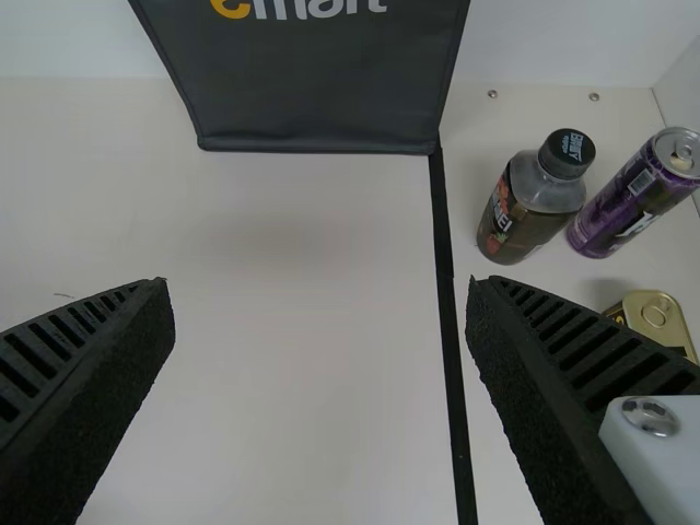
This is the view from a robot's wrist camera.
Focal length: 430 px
Can you tell how far the surface at column 427, row 458 is from the camera (meters)? 0.397
How far into the scene is the purple can, counting from the camera (meters)? Not visible? Then just say 'not visible'. 0.393
At which pixel can you see a tin, and how far away, in meters? Not visible? Then just say 'not visible'. column 654, row 315, 0.412 meters
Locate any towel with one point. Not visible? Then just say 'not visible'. not visible
From where this photo was taken, how far away is the surface at column 155, row 362 (meters)? 0.103
Between the bottle and the surface at column 536, row 311, what's closest to the camera? Not visible? Then just say 'not visible'. surface at column 536, row 311
